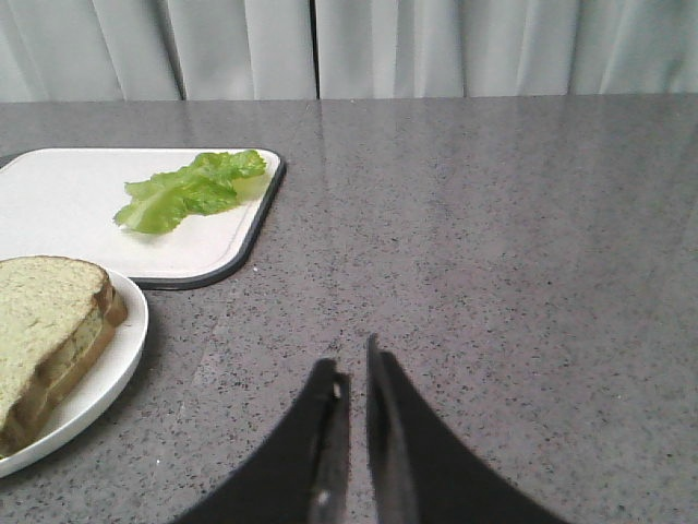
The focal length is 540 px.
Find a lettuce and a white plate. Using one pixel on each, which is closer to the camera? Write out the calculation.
Lettuce: pixel (207, 186), depth ≈ 49.2 cm
White plate: pixel (100, 386), depth ≈ 31.8 cm
Depths: 31.8 < 49.2
Answer: white plate
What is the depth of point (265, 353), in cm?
34.5
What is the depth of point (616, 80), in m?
0.698
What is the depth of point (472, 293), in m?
0.386
